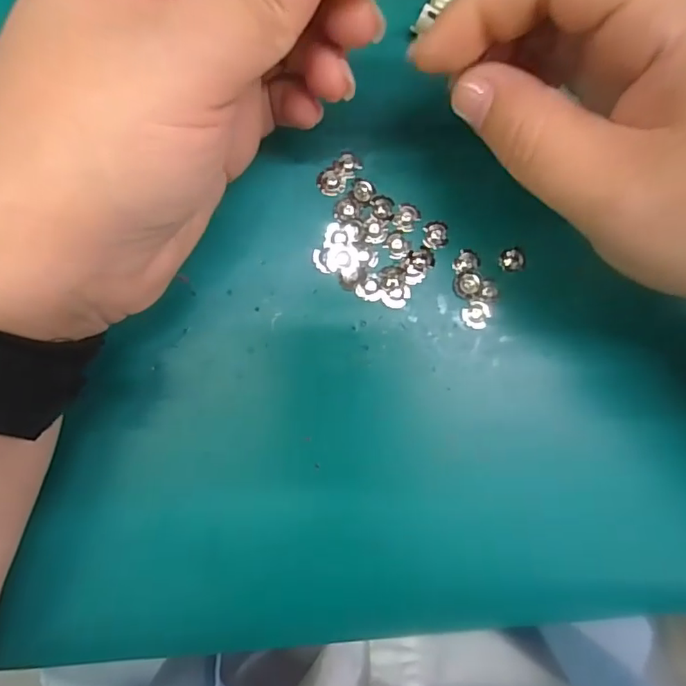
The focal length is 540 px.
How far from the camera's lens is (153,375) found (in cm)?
19.1

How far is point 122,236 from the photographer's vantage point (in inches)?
4.80

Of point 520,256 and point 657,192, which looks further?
point 520,256

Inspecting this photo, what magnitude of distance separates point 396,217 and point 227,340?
7.7 cm

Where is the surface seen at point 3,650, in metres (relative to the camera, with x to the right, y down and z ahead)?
(-0.113, 0.102, 0.181)

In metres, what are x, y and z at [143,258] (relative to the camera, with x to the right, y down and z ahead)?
(-0.050, -0.021, 0.137)

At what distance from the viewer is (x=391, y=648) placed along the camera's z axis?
0.887 ft

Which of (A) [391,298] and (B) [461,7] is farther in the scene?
(A) [391,298]

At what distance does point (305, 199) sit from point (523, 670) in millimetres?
233

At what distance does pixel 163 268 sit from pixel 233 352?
5.4 centimetres

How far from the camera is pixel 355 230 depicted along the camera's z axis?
0.655ft

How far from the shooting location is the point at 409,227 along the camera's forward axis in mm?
204

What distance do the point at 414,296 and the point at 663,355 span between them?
0.313 ft

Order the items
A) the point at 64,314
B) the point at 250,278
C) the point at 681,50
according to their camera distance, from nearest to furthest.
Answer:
1. the point at 681,50
2. the point at 64,314
3. the point at 250,278

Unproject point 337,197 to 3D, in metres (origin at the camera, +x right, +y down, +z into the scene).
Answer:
(-0.002, -0.054, 0.202)

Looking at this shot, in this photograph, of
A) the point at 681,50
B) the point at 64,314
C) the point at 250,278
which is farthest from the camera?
the point at 250,278

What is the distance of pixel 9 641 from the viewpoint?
18.2cm

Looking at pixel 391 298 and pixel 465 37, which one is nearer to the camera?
pixel 465 37

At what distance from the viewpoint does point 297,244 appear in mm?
199

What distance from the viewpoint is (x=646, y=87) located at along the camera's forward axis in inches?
4.85

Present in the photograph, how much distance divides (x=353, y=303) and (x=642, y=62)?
112 millimetres

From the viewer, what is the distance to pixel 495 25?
13.8 cm
